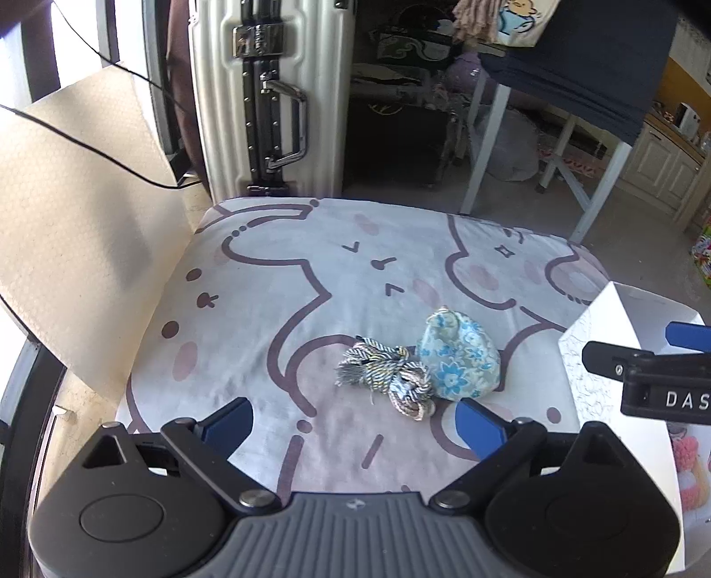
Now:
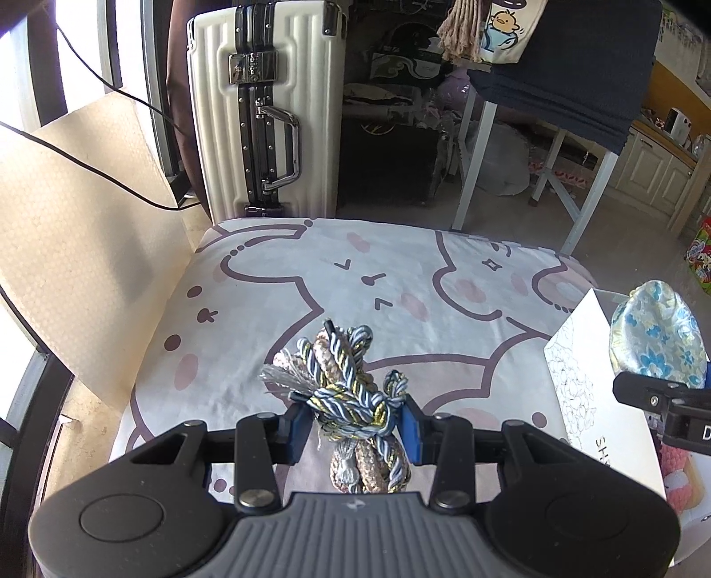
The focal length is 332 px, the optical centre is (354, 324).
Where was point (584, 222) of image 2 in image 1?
[594, 212]
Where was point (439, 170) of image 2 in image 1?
[448, 152]
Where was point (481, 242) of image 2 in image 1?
[493, 228]
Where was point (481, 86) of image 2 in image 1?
[493, 69]
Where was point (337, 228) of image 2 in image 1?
[345, 209]
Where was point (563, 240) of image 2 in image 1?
[572, 228]
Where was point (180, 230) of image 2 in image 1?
[180, 210]
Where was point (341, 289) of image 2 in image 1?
[350, 273]
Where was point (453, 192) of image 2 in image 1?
[460, 176]
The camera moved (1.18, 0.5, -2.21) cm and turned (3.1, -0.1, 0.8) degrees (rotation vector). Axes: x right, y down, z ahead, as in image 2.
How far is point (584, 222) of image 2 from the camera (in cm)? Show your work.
In image 1: (594, 212)
Lens distortion: too large to triangulate
Estimated depth ≈ 69.7 cm
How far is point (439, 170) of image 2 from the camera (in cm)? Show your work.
In image 1: (448, 152)
Lens distortion: too large to triangulate
Estimated depth ≈ 83.8 cm
